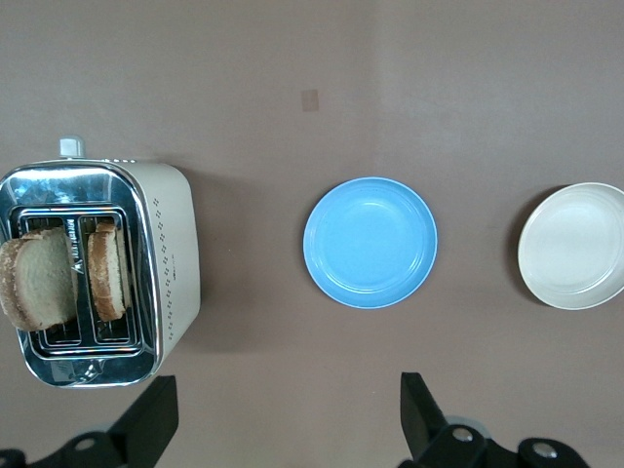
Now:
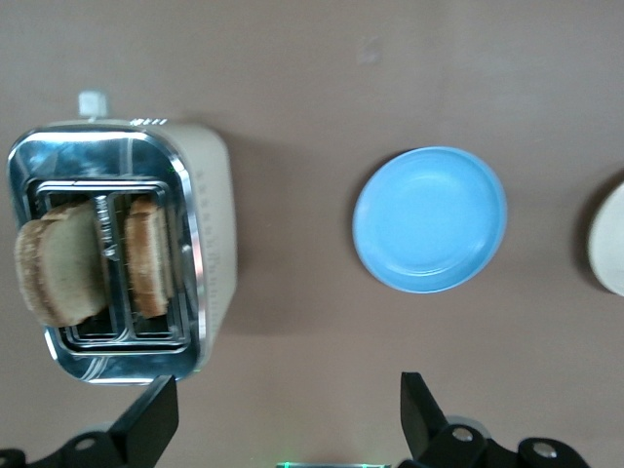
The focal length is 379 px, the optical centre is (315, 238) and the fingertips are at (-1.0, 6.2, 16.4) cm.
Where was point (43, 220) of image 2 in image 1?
[21, 239]
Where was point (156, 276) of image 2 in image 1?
[114, 285]
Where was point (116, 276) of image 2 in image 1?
[83, 287]
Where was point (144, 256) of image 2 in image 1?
[102, 266]
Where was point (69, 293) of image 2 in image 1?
[40, 301]
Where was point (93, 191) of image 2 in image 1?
[64, 215]
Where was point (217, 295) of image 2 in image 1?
[173, 307]
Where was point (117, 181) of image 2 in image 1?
[84, 207]
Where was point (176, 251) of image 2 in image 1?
[135, 266]
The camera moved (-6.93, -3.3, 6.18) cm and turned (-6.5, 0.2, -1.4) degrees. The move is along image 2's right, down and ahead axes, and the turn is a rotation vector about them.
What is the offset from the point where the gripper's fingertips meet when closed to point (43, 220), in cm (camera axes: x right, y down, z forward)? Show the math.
In image 1: (21, 239)
Lens distortion: small
Corrected for the turn = (21, 239) rotated by (6.5, -0.2, 1.4) degrees = (17, 188)
Disparity in y = 188 - 220 = -32 px
Pixels from centre = 188 - 238 = -50 px
Depth = (focal length * move down - pixels from centre * move ahead) / disparity = (379 * (-3.3) - (-50) * 6.18) / (-32) = (-1250.7 - (-309)) / (-32) = -941.7 / (-32) = 29.4 cm
Right of the camera ≈ -21.3 cm
Down from the camera ≈ -1.4 cm
From the fingertips = (right, down, depth) - fingertips = (-21.3, -1.4, 29.4) - (-1.0, 6.2, 16.4) = (-20.3, -7.6, 13.0) cm
Would the fingertips close on that exact spot? no
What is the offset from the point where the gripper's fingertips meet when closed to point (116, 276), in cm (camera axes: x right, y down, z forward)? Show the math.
In image 1: (83, 287)
Lens distortion: small
Corrected for the turn = (83, 287) rotated by (6.5, -0.2, 1.4) degrees = (82, 238)
Disparity in y = 238 - 276 = -38 px
Pixels from centre = 238 - 238 = 0 px
Depth = (focal length * move down - pixels from centre * move ahead) / disparity = (379 * (-3.3) - 0 * 6.18) / (-38) = (-1250.7 - 0) / (-38) = -1250.7 / (-38) = 32.9 cm
Right of the camera = (x - centre x) * depth / focal length = (116 - 315) * 32.9 / 379 = -17.3 cm
Down from the camera = (y - centre y) * depth / focal length = (276 - 238) * 32.9 / 379 = 3.3 cm
From the fingertips = (right, down, depth) - fingertips = (-17.3, 3.3, 32.9) - (-1.0, 6.2, 16.4) = (-16.3, -2.9, 16.5) cm
Would the fingertips close on that exact spot? no
